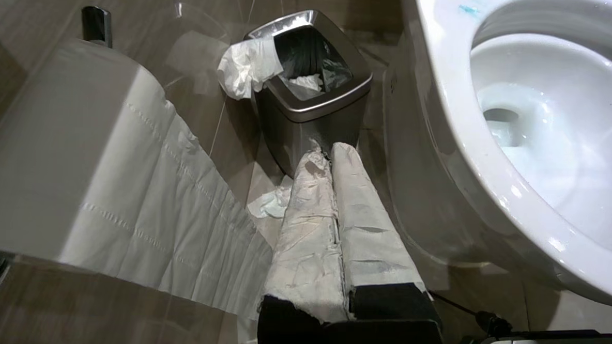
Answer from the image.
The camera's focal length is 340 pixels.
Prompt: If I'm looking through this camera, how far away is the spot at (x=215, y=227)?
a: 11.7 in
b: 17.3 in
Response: a

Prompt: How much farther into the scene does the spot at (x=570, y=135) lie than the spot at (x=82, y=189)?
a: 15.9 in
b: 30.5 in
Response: a

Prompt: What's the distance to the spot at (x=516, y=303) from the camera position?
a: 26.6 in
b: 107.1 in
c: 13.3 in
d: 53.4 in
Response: a

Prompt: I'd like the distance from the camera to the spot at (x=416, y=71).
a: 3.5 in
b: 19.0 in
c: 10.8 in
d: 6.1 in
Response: b

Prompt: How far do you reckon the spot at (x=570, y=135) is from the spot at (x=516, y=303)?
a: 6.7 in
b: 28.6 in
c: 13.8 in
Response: c

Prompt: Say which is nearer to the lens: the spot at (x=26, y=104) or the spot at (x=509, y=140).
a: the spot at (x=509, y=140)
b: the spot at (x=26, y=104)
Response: b

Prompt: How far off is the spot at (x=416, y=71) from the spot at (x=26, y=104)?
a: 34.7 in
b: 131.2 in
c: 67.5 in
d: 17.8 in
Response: d

